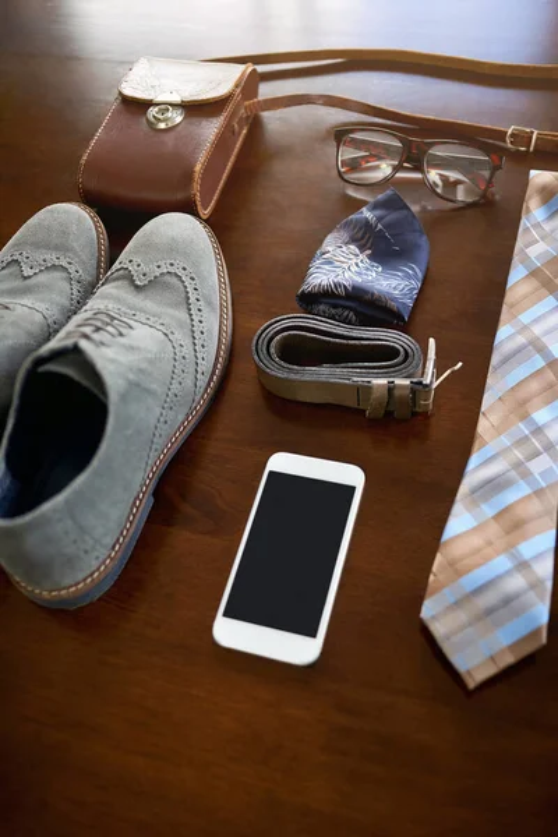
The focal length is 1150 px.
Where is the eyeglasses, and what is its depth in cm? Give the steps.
Location: (424, 155)
Opposite edges: (338, 148), (494, 175)
Size in the image = √((494 - 338)² + (175 - 148)²) = 158 px
Real size ≈ 13.0 cm
Distance from the camera = focal length · real size / size in the image = 1150 · 13.0 / 158 = 94.6 cm
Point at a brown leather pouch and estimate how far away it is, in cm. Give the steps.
Location: (169, 137)
Opposite edges: (92, 205), (251, 64)
Size in the image = √((251 - 92)² + (205 - 64)²) = 213 px
Real size ≈ 17.4 cm
Distance from the camera = focal length · real size / size in the image = 1150 · 17.4 / 213 = 93.9 cm
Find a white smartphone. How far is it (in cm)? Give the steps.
Location: (289, 560)
Opposite edges: (261, 654), (322, 459)
Size in the image = √((322 - 261)² + (654 - 459)²) = 204 px
Real size ≈ 13.9 cm
Distance from the camera = focal length · real size / size in the image = 1150 · 13.9 / 204 = 78.4 cm
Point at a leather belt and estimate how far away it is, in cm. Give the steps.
Location: (345, 364)
Opposite edges: (253, 348), (437, 384)
Size in the image = √((437 - 253)² + (384 - 348)²) = 187 px
Real size ≈ 13.5 cm
Distance from the camera = focal length · real size / size in the image = 1150 · 13.5 / 187 = 83.0 cm
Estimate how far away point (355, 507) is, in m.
0.795
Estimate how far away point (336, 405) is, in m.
0.839
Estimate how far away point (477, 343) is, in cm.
85.4
